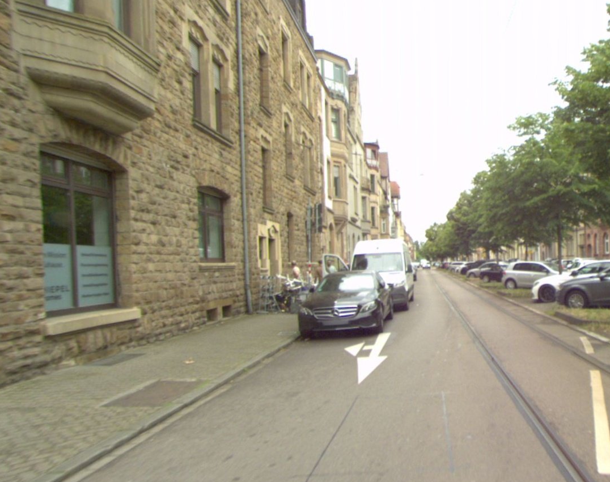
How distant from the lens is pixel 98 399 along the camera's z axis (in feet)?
25.3

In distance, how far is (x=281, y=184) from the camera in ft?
66.7

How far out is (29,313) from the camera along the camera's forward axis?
8539mm

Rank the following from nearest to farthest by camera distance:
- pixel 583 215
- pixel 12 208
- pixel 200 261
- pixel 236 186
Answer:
pixel 12 208 → pixel 200 261 → pixel 236 186 → pixel 583 215

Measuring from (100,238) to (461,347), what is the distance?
22.6 feet

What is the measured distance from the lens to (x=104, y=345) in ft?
32.6

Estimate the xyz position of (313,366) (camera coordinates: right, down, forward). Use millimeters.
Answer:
(232, 2157, 9191)

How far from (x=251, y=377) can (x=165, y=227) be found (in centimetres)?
459

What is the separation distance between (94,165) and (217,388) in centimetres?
463

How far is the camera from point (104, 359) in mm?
9970

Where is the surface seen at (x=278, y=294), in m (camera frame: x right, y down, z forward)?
(-0.69, 1.92, 19.65)

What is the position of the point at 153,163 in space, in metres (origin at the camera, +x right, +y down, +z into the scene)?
(-2.76, -1.53, 12.03)

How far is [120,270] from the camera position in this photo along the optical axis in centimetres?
1091

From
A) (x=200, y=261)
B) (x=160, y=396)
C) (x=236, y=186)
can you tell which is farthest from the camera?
(x=236, y=186)

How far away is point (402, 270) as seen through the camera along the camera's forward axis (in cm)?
1746

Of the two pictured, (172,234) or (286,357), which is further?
(172,234)

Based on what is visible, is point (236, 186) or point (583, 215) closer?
point (236, 186)

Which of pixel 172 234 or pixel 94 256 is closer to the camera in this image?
pixel 94 256

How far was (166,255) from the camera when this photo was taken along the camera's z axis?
12236 mm

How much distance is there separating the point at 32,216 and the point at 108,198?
91.4 inches

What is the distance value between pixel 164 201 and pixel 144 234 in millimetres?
880

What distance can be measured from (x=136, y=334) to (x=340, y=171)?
23.8 metres

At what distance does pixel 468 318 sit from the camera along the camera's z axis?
14.3m
